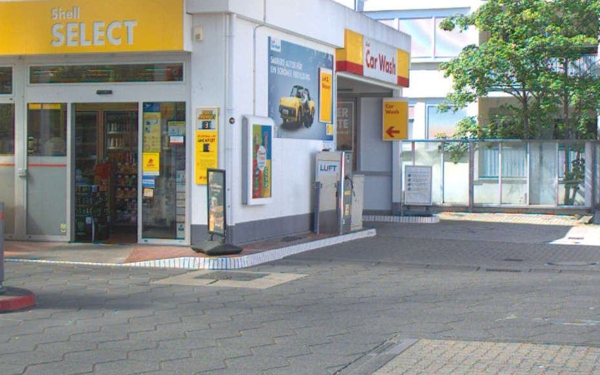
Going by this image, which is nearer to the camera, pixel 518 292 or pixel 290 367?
pixel 290 367

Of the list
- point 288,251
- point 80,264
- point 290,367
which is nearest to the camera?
point 290,367

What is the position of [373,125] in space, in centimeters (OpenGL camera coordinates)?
(179, 145, -2538)

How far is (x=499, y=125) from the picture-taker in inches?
1187

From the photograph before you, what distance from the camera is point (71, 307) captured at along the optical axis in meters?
10.9

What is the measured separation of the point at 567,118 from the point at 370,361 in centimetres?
2238

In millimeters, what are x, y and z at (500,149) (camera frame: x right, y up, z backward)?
(5729, 1036, -29442)

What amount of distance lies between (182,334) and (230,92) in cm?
691

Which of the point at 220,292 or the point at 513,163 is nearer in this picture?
the point at 220,292

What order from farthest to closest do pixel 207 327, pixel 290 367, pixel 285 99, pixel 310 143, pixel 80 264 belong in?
pixel 310 143
pixel 285 99
pixel 80 264
pixel 207 327
pixel 290 367

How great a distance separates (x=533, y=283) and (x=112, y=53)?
24.9 ft

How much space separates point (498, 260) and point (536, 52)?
13184 mm

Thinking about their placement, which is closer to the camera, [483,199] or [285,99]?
[285,99]

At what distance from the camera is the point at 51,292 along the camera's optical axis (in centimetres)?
1192

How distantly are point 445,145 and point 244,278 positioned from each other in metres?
17.9

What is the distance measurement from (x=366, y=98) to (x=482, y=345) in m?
17.1

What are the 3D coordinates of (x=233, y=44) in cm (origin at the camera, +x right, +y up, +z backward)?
(-100, 205, -1571)

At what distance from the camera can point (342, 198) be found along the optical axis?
62.4ft

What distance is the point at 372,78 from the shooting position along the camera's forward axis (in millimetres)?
22160

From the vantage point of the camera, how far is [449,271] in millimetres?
14206

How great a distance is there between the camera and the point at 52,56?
16747 mm

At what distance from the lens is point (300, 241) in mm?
16923

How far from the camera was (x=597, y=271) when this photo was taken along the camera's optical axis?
46.7 ft
